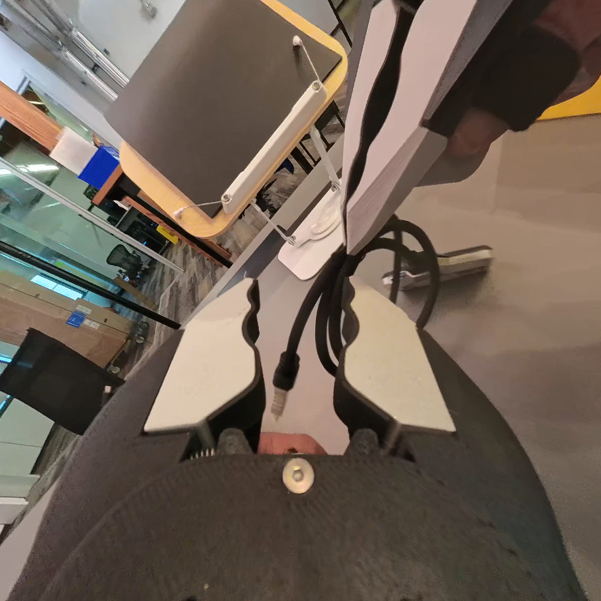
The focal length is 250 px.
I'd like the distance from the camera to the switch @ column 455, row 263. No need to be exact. 24 cm
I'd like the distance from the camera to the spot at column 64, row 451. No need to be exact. 342 cm
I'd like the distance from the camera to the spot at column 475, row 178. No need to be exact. 31 cm
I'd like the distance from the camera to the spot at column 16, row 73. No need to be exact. 257 cm
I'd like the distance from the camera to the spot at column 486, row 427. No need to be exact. 6 cm
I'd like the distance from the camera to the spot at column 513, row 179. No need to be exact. 27 cm
